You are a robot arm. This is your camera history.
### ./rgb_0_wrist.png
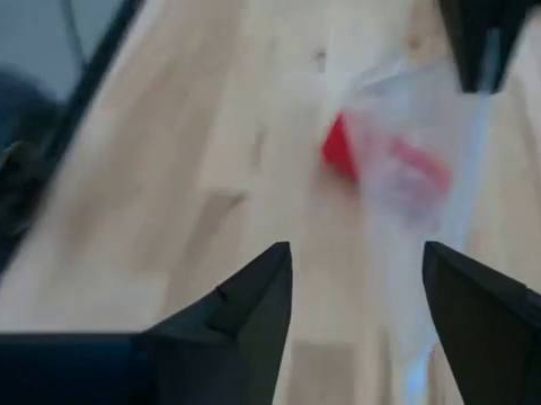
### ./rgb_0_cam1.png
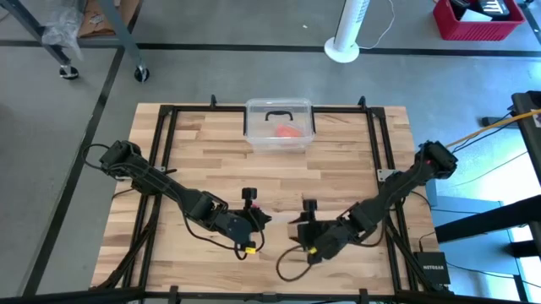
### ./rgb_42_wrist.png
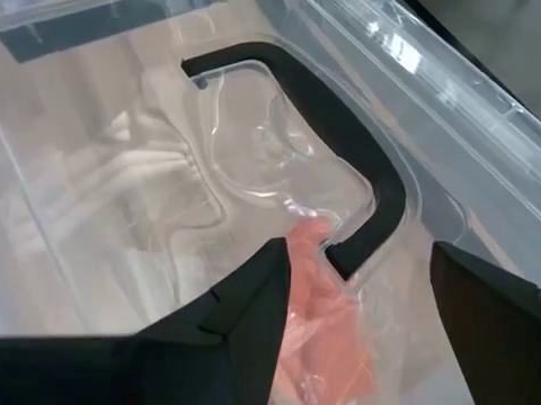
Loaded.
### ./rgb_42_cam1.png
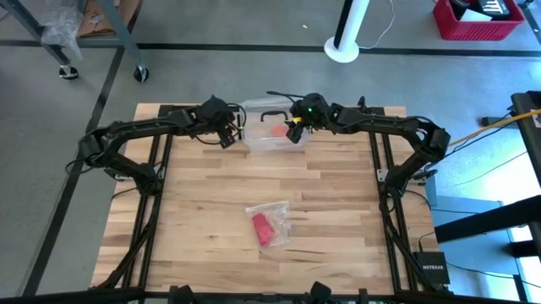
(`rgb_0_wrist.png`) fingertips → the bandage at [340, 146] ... 20cm
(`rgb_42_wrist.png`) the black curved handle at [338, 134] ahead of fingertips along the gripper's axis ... 21cm
